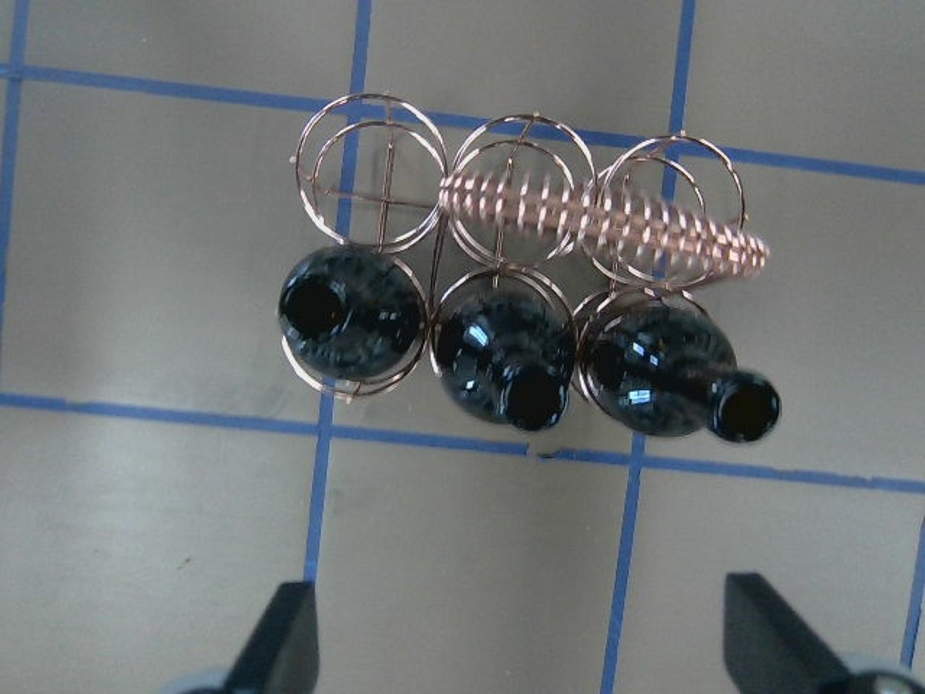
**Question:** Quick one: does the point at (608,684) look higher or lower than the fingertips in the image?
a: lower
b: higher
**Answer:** a

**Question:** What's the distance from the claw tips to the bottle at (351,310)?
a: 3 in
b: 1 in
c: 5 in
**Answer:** c

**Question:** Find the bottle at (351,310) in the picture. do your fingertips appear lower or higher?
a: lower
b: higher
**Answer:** a

